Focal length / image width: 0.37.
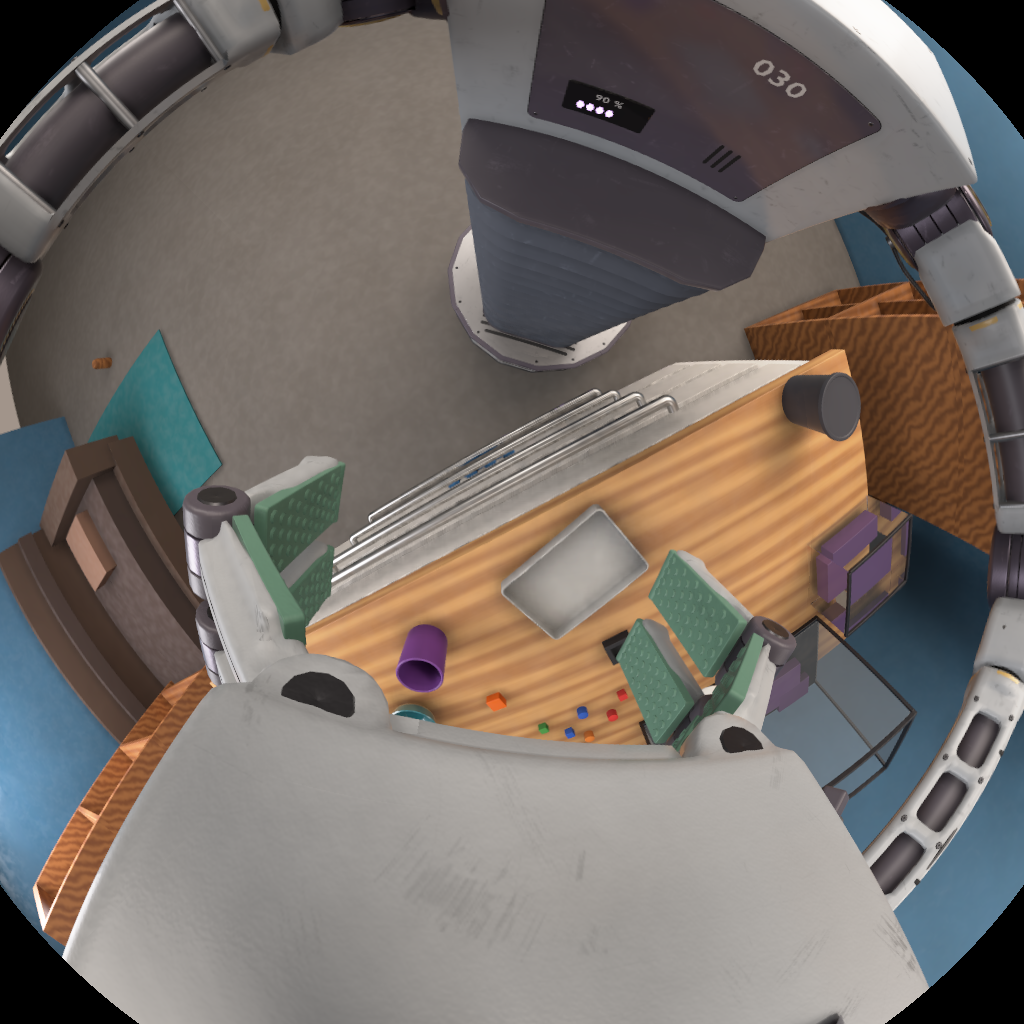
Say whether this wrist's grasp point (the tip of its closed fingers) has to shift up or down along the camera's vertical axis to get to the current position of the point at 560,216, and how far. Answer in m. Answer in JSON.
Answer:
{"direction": "up", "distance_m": 0.278}

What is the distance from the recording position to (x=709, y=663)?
0.091 meters

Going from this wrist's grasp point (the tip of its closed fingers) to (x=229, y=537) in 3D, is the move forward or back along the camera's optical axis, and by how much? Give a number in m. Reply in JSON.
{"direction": "back", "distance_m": 0.072}

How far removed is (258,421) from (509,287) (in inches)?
52.07

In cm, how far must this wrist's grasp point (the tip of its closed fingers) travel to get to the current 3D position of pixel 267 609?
8.9

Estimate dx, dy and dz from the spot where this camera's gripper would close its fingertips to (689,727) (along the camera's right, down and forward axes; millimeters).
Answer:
(53, 37, -43)

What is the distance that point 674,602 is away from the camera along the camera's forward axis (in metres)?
0.115

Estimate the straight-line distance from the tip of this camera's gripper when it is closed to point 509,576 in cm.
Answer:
46.8

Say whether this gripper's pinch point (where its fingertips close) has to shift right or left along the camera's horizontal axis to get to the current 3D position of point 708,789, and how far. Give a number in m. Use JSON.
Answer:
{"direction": "right", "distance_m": 0.028}

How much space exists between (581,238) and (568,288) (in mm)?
190

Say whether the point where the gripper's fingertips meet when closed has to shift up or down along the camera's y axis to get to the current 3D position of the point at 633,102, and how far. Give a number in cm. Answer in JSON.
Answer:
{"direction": "up", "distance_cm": 32.4}

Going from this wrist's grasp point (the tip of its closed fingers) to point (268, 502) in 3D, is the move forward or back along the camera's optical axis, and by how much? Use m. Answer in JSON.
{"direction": "back", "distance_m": 0.056}

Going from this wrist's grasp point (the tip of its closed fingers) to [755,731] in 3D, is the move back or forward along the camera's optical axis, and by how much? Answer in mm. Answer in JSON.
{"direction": "back", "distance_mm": 83}

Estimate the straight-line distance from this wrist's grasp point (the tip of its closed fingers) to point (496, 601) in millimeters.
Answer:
502

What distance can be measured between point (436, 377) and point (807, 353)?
137.3 cm

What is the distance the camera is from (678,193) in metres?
0.250

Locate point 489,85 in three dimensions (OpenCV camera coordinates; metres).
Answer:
(-0.018, -0.343, 0.167)

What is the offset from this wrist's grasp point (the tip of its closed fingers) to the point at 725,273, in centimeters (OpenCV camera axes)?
(21.1, -25.2, 15.1)

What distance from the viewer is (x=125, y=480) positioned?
1.108 metres

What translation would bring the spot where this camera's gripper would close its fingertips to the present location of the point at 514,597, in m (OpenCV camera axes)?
(0.009, 0.116, 0.475)
